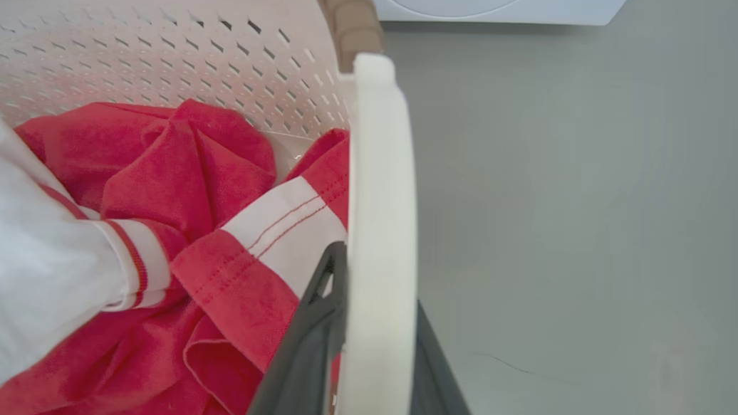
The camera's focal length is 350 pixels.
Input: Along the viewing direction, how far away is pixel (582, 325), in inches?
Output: 8.2
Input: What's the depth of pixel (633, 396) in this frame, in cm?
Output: 19.6
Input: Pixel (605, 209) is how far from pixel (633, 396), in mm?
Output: 108
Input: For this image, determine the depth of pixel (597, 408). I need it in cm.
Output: 19.7
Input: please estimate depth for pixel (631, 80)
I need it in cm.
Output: 22.9
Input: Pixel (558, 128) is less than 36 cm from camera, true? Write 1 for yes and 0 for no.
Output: 1
